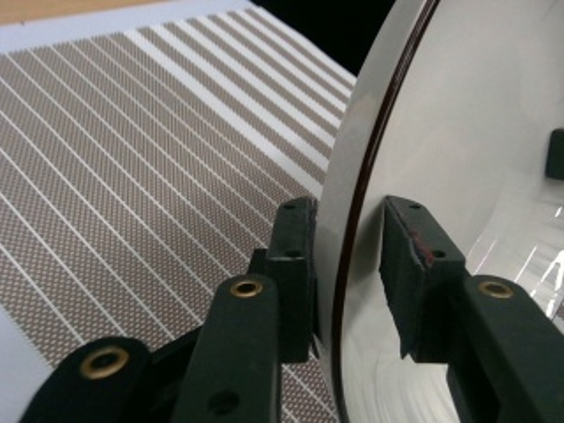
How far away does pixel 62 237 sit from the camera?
18.0 centimetres

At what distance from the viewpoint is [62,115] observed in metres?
0.223

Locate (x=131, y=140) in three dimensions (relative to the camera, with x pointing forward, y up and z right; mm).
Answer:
(224, 41, -85)

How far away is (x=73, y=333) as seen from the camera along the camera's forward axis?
15.6 centimetres

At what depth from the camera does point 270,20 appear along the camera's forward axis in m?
0.358

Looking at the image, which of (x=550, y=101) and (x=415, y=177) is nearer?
(x=415, y=177)

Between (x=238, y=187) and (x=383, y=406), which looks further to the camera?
(x=238, y=187)

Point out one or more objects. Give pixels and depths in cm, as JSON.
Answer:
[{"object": "plate", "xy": [482, 106], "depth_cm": 13.8}]

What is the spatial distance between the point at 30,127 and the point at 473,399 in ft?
0.777

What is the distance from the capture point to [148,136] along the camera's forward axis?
230mm

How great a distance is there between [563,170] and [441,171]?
0.074 meters

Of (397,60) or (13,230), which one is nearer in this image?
(397,60)

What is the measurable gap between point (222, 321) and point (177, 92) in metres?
0.227

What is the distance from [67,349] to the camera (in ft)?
0.501

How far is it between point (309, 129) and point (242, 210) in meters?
0.092

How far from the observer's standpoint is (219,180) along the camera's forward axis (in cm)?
22.2

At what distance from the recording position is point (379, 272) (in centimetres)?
10.0

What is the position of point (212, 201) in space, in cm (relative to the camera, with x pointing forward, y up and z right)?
(21.2, 0.5, -3.7)
